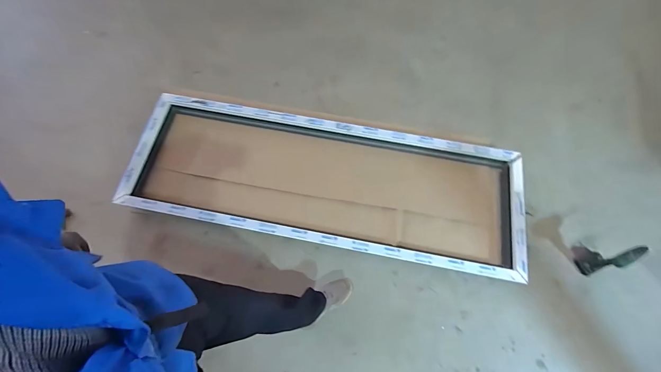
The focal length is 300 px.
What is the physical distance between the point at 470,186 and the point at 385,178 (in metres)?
0.410

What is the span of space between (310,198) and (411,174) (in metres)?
0.531

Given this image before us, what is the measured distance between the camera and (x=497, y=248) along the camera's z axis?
139.9 centimetres

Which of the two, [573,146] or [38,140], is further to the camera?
[38,140]

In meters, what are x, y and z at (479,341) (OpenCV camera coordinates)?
(0.652, 0.677, 1.324)

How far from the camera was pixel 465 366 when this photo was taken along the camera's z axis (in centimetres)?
128.9

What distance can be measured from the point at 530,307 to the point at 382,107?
4.145 ft

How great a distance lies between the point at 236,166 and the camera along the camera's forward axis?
5.065 ft

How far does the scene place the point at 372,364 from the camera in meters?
1.378

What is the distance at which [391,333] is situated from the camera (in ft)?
4.618

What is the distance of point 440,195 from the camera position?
4.907 feet

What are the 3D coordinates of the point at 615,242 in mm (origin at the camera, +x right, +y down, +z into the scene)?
(1333, 264, 1418)

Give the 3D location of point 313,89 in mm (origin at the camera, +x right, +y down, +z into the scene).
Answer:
(-107, -602, 1885)

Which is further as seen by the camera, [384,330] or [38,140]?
[38,140]

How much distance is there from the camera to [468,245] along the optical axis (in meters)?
1.425

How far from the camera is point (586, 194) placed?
4.708 ft

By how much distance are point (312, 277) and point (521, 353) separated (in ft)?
3.198

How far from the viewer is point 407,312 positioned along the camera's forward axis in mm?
1409

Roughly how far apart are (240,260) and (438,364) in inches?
39.26

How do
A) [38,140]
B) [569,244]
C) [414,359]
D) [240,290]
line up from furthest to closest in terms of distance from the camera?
[38,140]
[569,244]
[414,359]
[240,290]

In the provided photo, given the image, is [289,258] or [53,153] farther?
[53,153]

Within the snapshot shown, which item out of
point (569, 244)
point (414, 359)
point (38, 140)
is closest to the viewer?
point (414, 359)

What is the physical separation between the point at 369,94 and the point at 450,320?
4.256 ft
